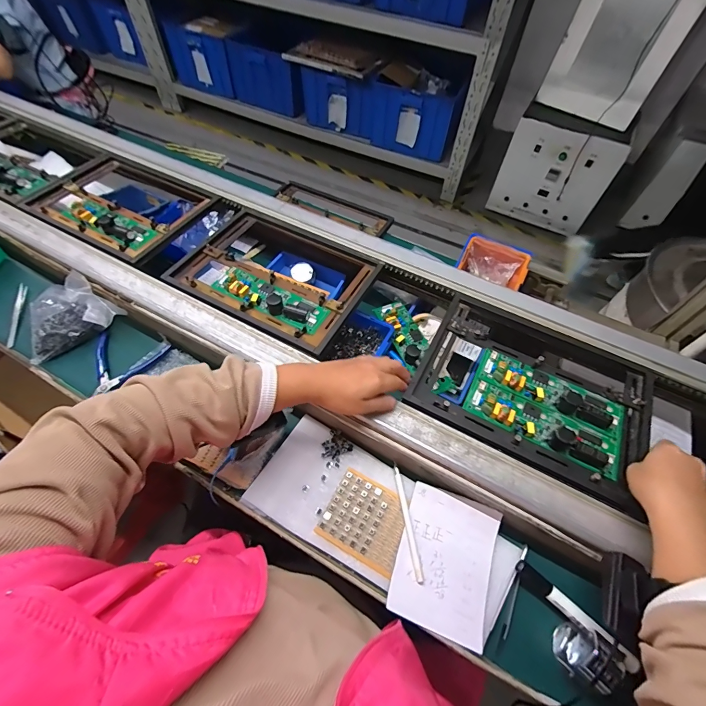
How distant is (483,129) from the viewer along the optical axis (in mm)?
2260

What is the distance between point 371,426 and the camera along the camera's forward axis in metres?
0.450

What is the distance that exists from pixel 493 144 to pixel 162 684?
274.3 cm

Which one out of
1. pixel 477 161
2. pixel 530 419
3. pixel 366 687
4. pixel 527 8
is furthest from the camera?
pixel 477 161

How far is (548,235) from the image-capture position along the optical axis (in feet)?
6.807

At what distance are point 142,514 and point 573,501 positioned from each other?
2.623ft

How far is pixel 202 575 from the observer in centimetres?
29.4

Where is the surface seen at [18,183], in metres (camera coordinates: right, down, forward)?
(-0.684, -0.346, 0.731)

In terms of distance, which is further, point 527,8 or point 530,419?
point 527,8

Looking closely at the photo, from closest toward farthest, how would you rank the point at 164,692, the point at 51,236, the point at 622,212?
the point at 164,692
the point at 51,236
the point at 622,212

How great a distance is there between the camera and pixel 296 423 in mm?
508

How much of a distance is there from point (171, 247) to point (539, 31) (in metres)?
2.292

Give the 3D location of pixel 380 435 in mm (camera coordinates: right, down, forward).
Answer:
(34, 103, 447)

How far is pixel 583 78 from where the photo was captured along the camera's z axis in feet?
5.811

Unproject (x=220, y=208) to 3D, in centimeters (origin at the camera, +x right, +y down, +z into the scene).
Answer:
(-27.3, -29.8, 73.8)

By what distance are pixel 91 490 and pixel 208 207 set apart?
0.608 meters

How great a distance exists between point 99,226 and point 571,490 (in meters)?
0.853

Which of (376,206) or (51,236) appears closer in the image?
(51,236)

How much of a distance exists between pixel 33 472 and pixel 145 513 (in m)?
0.611

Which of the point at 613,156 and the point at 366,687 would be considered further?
the point at 613,156

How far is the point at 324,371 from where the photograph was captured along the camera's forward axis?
419 mm

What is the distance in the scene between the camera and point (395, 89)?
6.158 feet

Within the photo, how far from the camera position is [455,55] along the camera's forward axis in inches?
71.34
